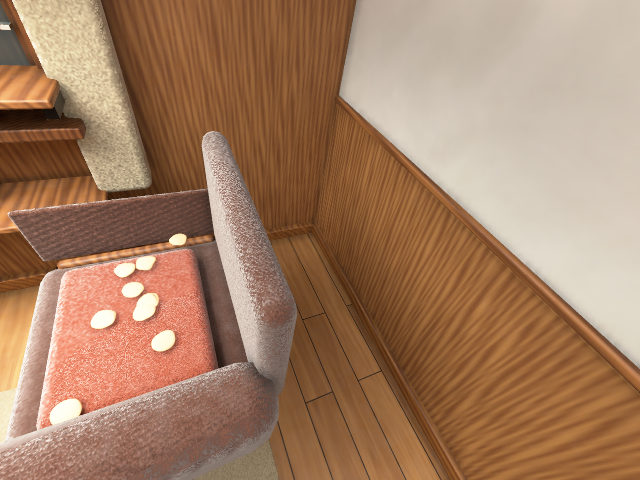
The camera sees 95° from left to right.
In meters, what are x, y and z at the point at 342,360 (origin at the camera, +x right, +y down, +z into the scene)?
(0.107, 0.573, 1.406)

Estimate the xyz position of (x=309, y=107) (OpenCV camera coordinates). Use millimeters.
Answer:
(-49, -620, 1383)

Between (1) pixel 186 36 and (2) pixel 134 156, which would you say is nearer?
(1) pixel 186 36

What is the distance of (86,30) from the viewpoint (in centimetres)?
82.1

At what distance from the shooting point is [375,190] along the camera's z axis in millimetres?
1266

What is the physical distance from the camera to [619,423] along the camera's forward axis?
0.622 metres

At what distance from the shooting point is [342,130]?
4.660ft

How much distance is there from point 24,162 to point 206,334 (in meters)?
0.967

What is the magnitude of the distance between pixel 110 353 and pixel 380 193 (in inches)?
41.33

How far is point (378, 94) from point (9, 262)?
5.769 feet

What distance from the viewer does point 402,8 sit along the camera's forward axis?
37.41 inches

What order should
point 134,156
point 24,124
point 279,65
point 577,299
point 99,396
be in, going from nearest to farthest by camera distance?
point 577,299 → point 99,396 → point 24,124 → point 134,156 → point 279,65

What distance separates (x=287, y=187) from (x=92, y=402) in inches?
48.57

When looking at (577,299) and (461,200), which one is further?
(461,200)

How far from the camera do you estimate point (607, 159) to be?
0.564 m

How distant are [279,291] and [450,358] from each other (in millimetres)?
805

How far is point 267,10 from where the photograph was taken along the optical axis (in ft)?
3.479

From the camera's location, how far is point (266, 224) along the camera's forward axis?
1803 mm

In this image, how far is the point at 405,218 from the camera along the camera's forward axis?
1.122 metres

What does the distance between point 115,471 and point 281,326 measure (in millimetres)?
385

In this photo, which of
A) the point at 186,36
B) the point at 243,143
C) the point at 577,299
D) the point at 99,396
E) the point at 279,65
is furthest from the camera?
the point at 243,143

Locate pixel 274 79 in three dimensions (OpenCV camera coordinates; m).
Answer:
(-0.190, -0.670, 1.234)

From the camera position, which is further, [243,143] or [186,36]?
[243,143]
